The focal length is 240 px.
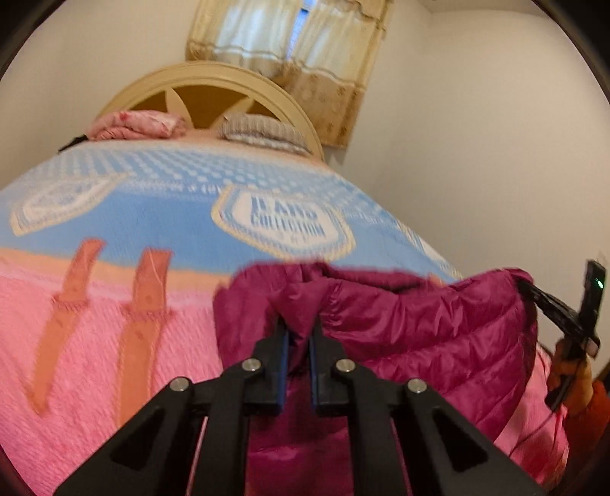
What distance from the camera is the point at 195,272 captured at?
0.941ft

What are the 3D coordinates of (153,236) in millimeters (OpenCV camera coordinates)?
(-229, -36, 320)

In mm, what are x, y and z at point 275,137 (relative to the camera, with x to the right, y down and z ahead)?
(-129, -722, 1245)

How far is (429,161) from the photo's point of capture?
4.485 ft

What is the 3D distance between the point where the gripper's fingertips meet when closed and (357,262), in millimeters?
340

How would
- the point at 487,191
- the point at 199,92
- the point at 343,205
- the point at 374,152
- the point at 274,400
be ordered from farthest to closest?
the point at 374,152, the point at 199,92, the point at 487,191, the point at 343,205, the point at 274,400

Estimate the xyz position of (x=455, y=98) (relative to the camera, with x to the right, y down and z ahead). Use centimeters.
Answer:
(110.5, -112.8, 105.2)

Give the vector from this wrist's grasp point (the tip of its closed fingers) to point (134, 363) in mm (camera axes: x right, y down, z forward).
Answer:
(-151, 62, 30)

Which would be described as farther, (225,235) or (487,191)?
(487,191)

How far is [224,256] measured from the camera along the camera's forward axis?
1.109ft

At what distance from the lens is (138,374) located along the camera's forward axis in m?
0.155

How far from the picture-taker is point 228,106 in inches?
48.94

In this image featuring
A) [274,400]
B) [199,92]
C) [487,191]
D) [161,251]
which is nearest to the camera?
[274,400]

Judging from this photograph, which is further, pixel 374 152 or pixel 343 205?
pixel 374 152

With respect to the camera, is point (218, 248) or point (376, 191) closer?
point (218, 248)

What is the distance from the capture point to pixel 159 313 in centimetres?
21.8

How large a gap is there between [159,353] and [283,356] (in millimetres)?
170

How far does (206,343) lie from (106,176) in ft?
1.852

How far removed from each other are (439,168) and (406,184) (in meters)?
0.323

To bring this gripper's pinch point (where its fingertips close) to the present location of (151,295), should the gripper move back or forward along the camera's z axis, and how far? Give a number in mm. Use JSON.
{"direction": "forward", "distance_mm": 102}

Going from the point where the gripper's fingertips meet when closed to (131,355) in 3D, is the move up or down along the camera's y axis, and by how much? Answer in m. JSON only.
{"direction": "down", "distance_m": 0.056}

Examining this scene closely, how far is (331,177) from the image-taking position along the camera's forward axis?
1008mm

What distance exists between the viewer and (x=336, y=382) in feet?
0.230

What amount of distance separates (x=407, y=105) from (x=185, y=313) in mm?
2092

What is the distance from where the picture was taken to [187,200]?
0.446 m

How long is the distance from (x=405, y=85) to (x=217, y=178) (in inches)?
73.06

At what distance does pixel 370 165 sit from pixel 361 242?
5.166 ft
